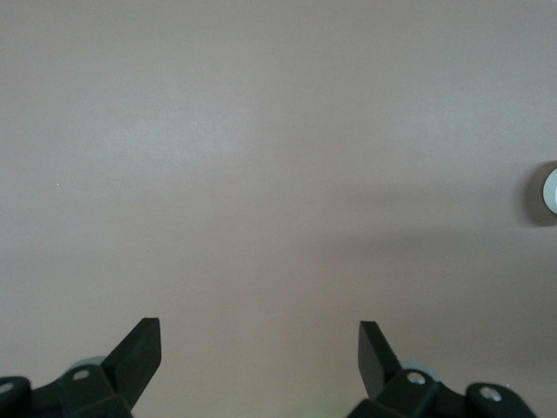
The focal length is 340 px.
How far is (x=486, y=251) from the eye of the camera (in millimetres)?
632

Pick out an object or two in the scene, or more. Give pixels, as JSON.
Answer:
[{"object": "bowl", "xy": [550, 192]}]

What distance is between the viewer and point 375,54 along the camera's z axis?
0.59 meters

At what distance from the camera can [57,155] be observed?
619 millimetres

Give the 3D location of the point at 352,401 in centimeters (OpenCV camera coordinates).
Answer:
(14.3, 38.0, 67.6)

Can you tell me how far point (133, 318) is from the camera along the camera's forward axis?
0.66m

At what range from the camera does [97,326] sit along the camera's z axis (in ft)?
2.18

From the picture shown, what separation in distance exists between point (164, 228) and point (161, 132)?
0.18m

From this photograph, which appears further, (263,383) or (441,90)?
(263,383)

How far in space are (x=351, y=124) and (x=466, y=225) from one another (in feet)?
0.94

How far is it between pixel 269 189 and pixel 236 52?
0.25 m

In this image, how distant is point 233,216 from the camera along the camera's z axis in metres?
0.63

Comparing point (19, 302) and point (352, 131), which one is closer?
point (352, 131)

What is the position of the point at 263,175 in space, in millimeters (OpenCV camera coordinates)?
(-33, -68, 619)

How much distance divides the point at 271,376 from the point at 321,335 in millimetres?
133

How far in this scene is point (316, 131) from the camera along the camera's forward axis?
60.8 centimetres

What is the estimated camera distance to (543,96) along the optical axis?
23.38 inches
